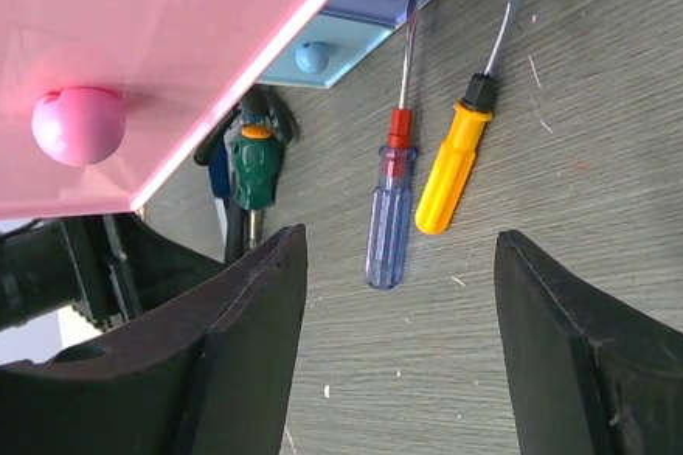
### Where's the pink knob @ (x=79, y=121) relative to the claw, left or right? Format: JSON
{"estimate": "left"}

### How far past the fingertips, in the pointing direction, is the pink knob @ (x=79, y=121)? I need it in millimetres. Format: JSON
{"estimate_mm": 10}

